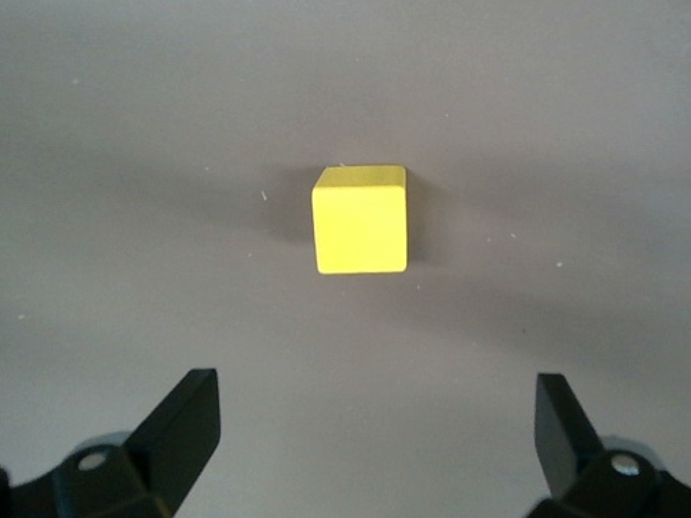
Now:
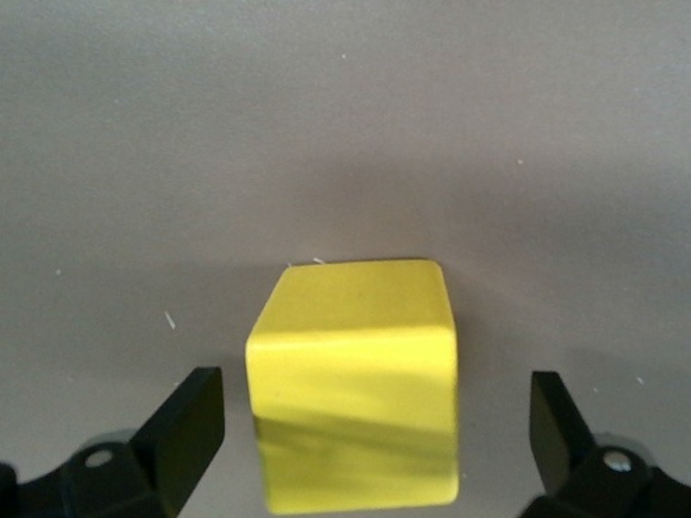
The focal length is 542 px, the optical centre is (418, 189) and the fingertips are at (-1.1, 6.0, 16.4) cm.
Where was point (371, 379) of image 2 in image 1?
[367, 206]
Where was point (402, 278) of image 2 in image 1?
[384, 171]
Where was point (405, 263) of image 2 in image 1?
[386, 166]
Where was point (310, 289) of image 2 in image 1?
[339, 175]
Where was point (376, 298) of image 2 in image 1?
[370, 177]
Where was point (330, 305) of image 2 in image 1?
[349, 179]
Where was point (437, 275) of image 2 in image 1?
[402, 170]
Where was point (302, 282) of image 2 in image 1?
[334, 173]
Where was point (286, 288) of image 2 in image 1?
[326, 174]
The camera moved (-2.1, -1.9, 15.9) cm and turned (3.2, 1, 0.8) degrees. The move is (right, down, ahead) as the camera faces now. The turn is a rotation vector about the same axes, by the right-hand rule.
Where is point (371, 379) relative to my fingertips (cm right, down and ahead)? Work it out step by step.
Same point in image 1: (367, 206)
Lens distortion: small
Corrected for the turn = (367, 206) rotated by (-3.2, -1, -0.8) degrees = (358, 237)
Shift in y = 237 - 379 = -142 px
Pixels from centre = 237 - 189 = 48 px
Depth = (focal length × move down - pixels from centre × move ahead) / shift = (542 × (-1.9) - 48 × 15.9) / (-142) = (-1029.8 - 763.2) / (-142) = -1793 / (-142) = 12.6 cm
Right of the camera = (x - centre x) × depth / focal length = (371 - 418) × 12.6 / 542 = -1.1 cm
Down from the camera = (y - centre y) × depth / focal length = (379 - 189) × 12.6 / 542 = 4.4 cm
Offset = (right, down, depth) - fingertips = (-1.1, 4.4, 12.6) - (-1.1, 6.0, 16.4) = (0.0, -1.6, -3.8) cm
Between the fingers? no
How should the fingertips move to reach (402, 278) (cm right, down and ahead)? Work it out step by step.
Same point in image 1: (384, 171)
Lens distortion: small
Corrected for the turn = (384, 171) rotated by (-3.2, -1, -0.8) degrees = (374, 202)
Shift in y = 202 - 278 = -76 px
Pixels from centre = 202 - 189 = 13 px
Depth = (focal length × move down - pixels from centre × move ahead) / shift = (542 × (-1.9) - 13 × 15.9) / (-76) = (-1029.8 - 206.7) / (-76) = -1236.5 / (-76) = 16.3 cm
Right of the camera = (x - centre x) × depth / focal length = (402 - 418) × 16.3 / 542 = -0.5 cm
Down from the camera = (y - centre y) × depth / focal length = (278 - 189) × 16.3 / 542 = 2.7 cm
Offset = (right, down, depth) - fingertips = (-0.5, 2.7, 16.3) - (-1.1, 6.0, 16.4) = (0.6, -3.3, -0.1) cm
Between the fingers? no
